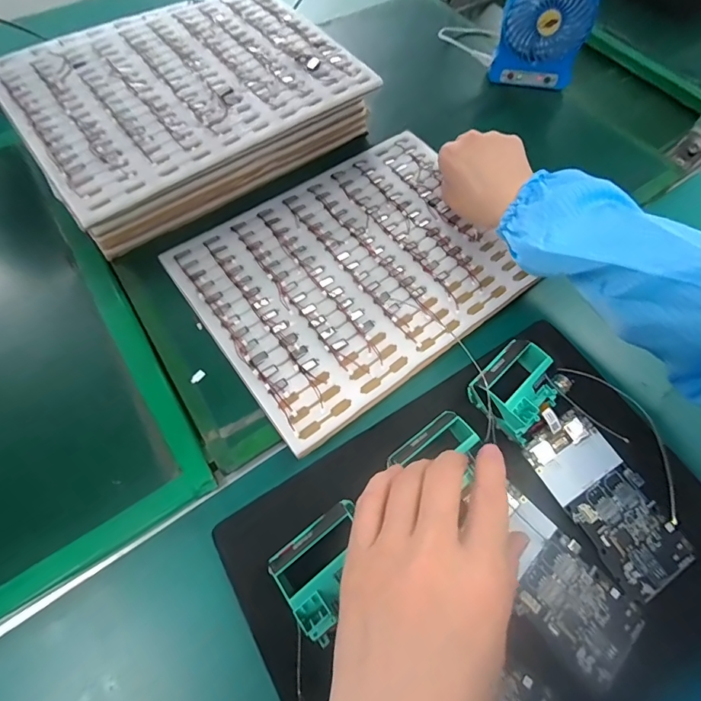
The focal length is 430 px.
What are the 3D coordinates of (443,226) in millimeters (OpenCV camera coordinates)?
(97, -129, 431)

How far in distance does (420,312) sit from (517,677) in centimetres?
27.3

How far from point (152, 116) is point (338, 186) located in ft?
0.604

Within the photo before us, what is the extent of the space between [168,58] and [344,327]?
0.331 metres

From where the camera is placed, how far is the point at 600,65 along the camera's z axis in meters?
0.585

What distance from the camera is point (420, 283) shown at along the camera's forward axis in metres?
0.401

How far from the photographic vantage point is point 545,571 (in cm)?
30.8

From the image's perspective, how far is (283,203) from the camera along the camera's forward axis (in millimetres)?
443

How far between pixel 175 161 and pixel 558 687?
19.12 inches

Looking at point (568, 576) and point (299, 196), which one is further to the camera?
point (299, 196)

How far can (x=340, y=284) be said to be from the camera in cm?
40.1

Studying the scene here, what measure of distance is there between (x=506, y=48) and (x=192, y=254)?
0.461 metres

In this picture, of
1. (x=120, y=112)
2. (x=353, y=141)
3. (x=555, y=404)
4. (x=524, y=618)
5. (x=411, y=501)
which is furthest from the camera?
(x=353, y=141)

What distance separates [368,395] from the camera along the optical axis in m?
0.356

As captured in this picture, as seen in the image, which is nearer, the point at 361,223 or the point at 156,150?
the point at 156,150

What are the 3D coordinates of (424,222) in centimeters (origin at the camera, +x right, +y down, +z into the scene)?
(7.7, -13.5, 43.4)

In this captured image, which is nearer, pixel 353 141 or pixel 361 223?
pixel 361 223

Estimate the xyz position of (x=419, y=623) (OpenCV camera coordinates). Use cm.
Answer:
(2.8, 10.7, 17.2)

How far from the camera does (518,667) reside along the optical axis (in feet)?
0.937

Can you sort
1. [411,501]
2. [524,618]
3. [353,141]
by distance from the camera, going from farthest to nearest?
[353,141] > [524,618] > [411,501]

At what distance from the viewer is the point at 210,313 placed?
0.386m

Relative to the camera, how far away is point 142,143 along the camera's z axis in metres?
0.376

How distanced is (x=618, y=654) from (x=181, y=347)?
0.399 metres
